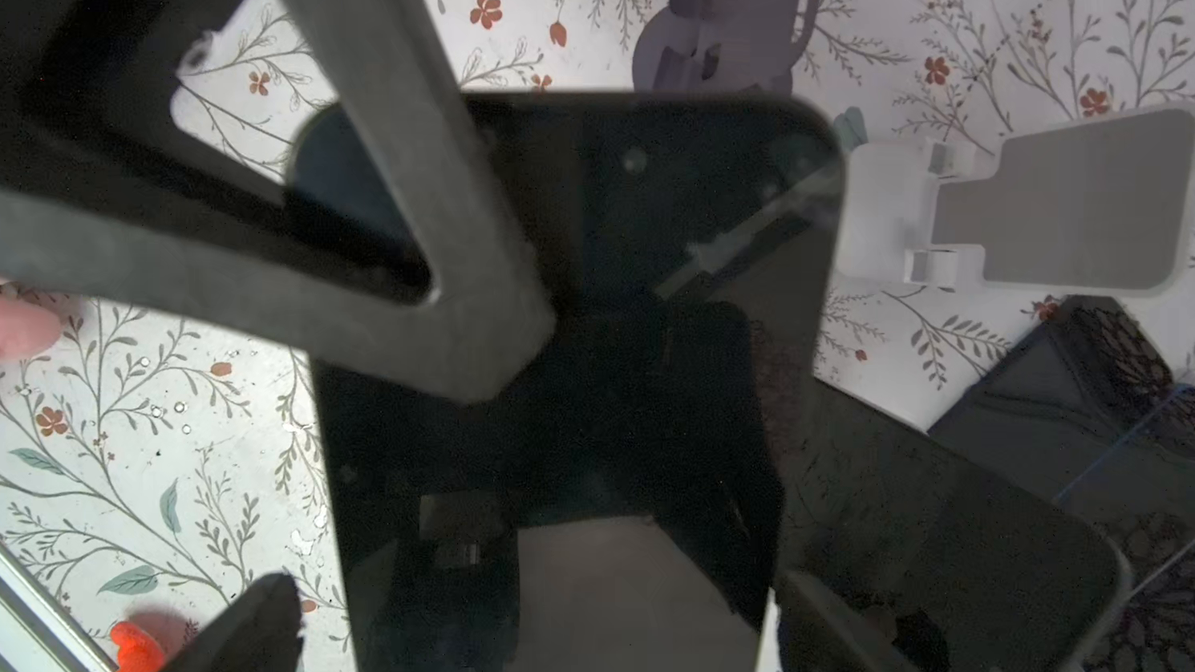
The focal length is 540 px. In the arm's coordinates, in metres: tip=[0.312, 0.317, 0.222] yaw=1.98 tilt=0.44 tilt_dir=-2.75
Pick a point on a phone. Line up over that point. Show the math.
Phone: at (650, 208)
Where the gripper would land: (534, 606)
Error right in the image ≈ 0.015 m
Error up in the image ≈ 0.062 m
Image right, in the arm's axes = (cos(yaw), sin(yaw)) = (cos(1.98), sin(1.98)) = (-0.398, 0.917)
Image up, in the arm's axes = (-sin(yaw), cos(yaw)) = (-0.917, -0.398)
Move = error right * image right + error up * image up = 0.015 * (-0.398, 0.917) + 0.062 * (-0.917, -0.398) = (-0.063, -0.011) m
New position = tip + move = (0.312, 0.317) + (-0.063, -0.011) = (0.249, 0.306) m
Length of the move = sqrt((-0.063)^2 + (-0.011)^2) = 0.064 m
Lined up before moving (within 0.02 m)? 0.064 >= 0.02, so no
